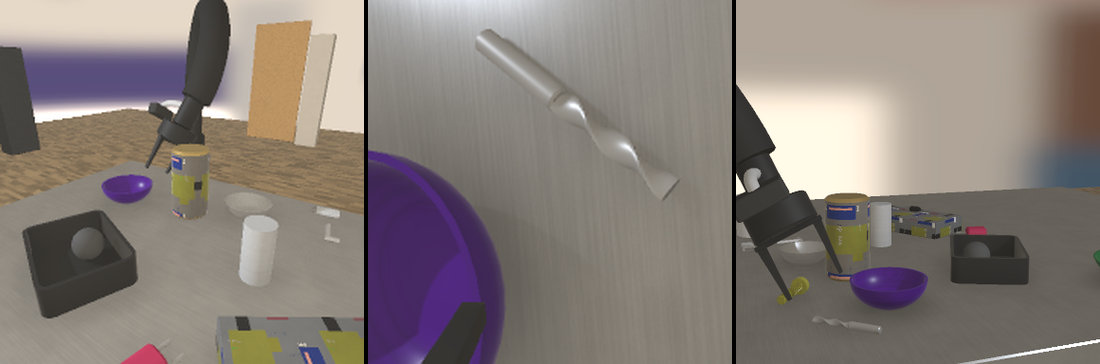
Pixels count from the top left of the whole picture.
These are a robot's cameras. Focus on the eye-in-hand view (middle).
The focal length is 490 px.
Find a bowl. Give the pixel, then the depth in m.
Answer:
[385, 281], 0.213 m

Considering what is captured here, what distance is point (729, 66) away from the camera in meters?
0.13

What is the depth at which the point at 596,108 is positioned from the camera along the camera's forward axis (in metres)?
0.16

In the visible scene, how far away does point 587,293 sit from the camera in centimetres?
16.3

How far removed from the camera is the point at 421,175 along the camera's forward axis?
0.511 feet
